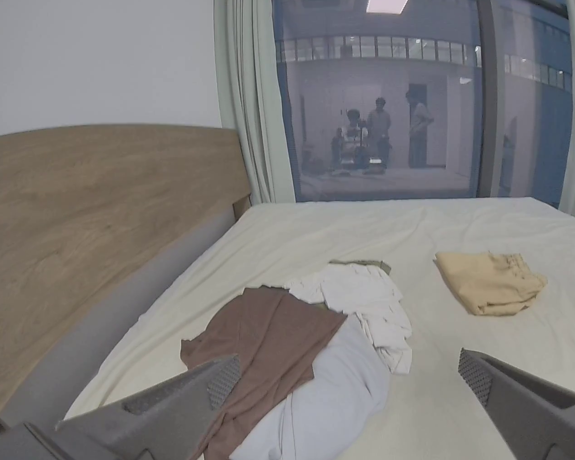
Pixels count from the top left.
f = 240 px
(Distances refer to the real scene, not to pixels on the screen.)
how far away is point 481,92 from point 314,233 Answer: Roughly 1.305 m.
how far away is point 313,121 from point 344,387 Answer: Roughly 1.347 m.
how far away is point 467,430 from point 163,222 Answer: Roughly 0.889 m.
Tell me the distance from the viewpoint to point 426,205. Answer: Roughly 0.893 m.
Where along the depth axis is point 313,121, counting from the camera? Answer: Roughly 1.318 m.
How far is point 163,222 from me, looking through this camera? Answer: Roughly 0.738 m.
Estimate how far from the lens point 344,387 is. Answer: Roughly 0.302 m.
